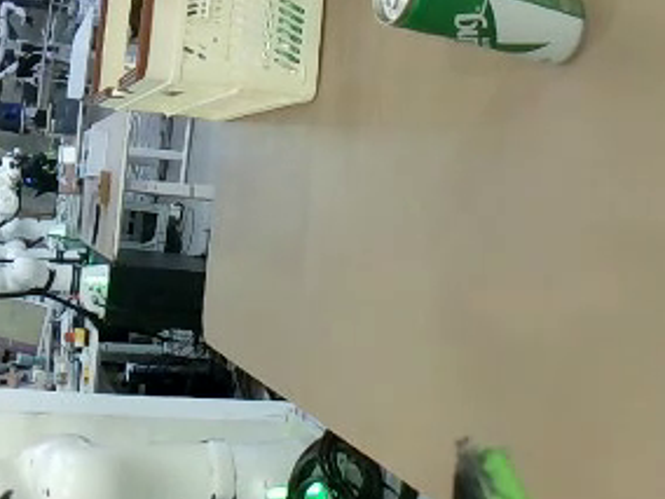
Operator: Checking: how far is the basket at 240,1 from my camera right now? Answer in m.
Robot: 0.890 m.
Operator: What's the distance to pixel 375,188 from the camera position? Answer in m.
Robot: 0.792 m.
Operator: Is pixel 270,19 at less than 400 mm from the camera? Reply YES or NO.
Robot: NO.
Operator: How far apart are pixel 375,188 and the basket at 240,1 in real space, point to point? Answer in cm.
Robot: 27.6 cm.
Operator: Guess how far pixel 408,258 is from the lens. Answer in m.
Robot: 0.722 m.
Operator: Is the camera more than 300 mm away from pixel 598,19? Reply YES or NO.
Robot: YES.
